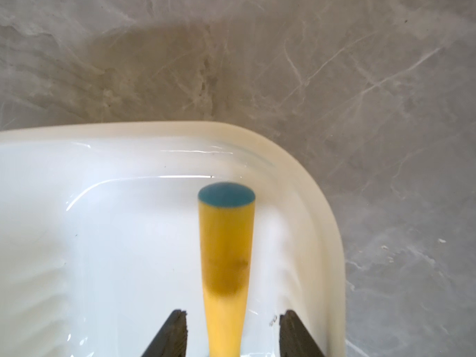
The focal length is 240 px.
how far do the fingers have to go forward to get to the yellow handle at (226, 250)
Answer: I'd say 1 inch.
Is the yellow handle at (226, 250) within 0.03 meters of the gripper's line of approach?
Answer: yes
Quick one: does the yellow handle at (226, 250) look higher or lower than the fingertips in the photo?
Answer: The yellow handle at (226, 250) is higher in the photo.
